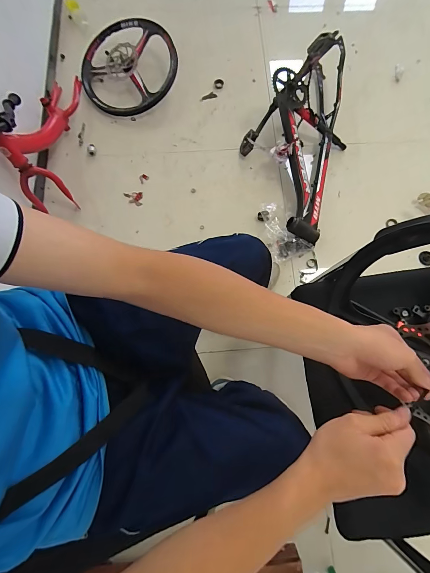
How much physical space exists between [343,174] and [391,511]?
1.119 meters

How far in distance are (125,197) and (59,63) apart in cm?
75.1

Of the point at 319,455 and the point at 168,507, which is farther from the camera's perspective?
the point at 168,507

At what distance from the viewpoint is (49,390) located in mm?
410

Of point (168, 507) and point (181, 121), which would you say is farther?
point (181, 121)

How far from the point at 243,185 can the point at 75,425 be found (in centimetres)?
100.8

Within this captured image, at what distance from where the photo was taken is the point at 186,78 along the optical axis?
1.327 meters

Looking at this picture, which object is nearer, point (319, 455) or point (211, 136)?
point (319, 455)

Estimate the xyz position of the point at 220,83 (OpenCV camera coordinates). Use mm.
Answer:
(31, -930, 1312)

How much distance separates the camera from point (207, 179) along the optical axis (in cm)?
120.6

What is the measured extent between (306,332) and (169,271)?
0.166 m

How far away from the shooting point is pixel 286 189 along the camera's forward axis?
113.9 centimetres

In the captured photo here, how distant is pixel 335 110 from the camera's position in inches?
46.44

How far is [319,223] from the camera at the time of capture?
109.7 cm

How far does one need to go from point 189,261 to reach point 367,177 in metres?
1.174

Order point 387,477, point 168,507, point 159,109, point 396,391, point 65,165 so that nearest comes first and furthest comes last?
1. point 387,477
2. point 396,391
3. point 168,507
4. point 65,165
5. point 159,109

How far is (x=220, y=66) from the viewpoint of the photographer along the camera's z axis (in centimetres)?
136.4

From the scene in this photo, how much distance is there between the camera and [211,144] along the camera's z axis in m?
1.285

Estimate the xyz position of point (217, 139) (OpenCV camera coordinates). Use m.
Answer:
(0.017, -0.651, 1.278)

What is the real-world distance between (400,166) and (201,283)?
4.163 feet

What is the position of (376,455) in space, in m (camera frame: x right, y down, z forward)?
(0.153, 0.157, 0.275)

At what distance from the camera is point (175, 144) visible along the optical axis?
125.0 cm

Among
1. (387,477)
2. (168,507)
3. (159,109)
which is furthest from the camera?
(159,109)
